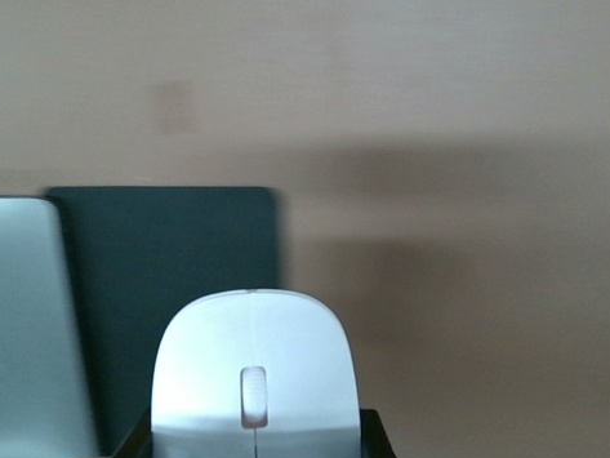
Can you tell if the point at (138, 94) is more than 700 mm away from the camera? Answer: no
Does the point at (395, 214) appear deeper in the image than the point at (12, 325)? Answer: no
Can the camera see the mouse right now? Answer: yes
